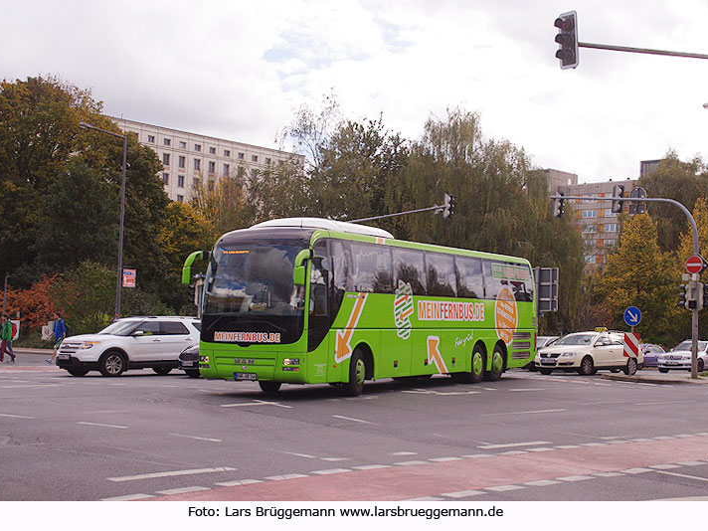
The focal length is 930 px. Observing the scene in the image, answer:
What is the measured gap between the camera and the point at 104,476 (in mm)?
8918

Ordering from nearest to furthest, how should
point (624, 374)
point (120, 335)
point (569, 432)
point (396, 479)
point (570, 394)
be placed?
1. point (396, 479)
2. point (569, 432)
3. point (570, 394)
4. point (120, 335)
5. point (624, 374)

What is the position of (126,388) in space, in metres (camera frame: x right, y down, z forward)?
(-5.06, 2.73, 20.63)

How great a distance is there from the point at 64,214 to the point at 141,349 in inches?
1184

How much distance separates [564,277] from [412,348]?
27.2m

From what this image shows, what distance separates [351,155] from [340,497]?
43747 mm

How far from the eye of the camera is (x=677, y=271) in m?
56.9

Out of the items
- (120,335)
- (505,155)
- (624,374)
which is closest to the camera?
(120,335)

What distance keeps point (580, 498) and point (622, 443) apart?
4.97m

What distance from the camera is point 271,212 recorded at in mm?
49024

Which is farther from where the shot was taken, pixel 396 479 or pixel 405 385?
pixel 405 385

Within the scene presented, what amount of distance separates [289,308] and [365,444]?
259 inches

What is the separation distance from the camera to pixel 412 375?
72.7 feet

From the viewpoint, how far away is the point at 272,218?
159ft

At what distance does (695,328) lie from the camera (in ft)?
102

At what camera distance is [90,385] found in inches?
845

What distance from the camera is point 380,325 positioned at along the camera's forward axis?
68.5 ft

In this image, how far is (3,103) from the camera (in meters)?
57.4

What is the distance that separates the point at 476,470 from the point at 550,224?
38.9 meters

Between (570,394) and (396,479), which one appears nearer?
(396,479)

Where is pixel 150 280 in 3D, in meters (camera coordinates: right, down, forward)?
(-13.54, 1.03, 61.70)

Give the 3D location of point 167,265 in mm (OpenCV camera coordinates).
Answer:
(-12625, -34, 62761)
